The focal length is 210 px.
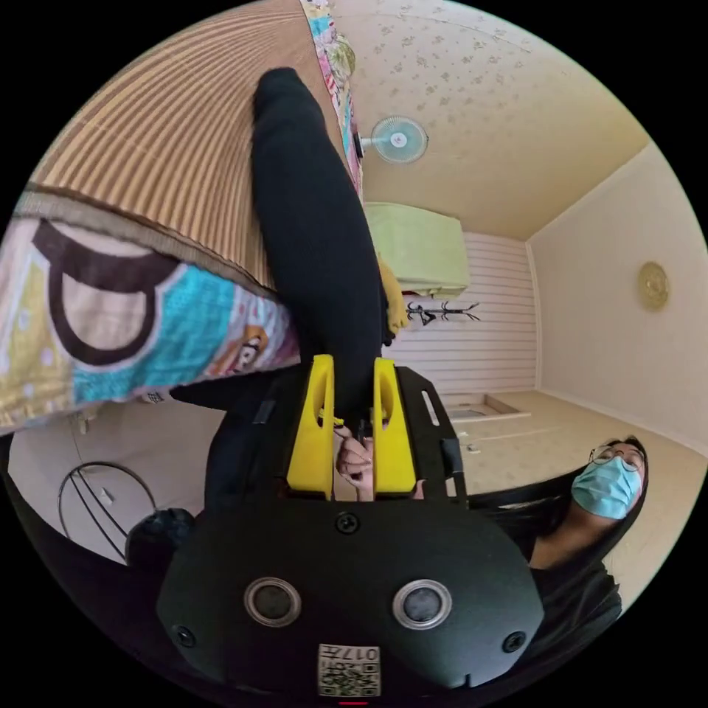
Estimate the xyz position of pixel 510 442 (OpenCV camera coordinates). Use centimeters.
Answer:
(105.9, 55.9, 113.2)

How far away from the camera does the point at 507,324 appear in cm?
241.1

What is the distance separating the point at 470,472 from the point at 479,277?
8.339ft

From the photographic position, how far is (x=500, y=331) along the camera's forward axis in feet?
8.002

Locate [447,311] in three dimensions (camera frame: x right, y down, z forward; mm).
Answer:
(1139, -622, 2424)

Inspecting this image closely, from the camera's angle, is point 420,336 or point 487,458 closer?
point 487,458

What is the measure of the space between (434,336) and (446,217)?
1542mm

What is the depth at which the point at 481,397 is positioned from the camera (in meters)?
2.505

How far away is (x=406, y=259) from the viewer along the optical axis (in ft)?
6.938

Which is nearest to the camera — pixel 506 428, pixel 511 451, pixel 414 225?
pixel 511 451

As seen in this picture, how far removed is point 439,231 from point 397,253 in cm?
65.0

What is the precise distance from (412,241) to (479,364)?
1786 millimetres

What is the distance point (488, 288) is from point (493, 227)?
2.892 ft

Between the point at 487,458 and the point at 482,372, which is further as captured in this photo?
the point at 482,372

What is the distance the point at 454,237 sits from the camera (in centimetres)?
211.4

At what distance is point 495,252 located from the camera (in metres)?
2.349

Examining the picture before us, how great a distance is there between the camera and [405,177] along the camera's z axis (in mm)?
1531

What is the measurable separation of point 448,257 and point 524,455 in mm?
2169

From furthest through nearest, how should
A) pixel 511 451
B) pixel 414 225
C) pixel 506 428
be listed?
pixel 414 225, pixel 506 428, pixel 511 451

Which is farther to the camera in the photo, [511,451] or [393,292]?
[511,451]

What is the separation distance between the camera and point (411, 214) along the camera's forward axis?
2.015 meters

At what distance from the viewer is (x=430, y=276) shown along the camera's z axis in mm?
2173

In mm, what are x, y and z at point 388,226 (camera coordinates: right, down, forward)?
(357, -1513, 2033)
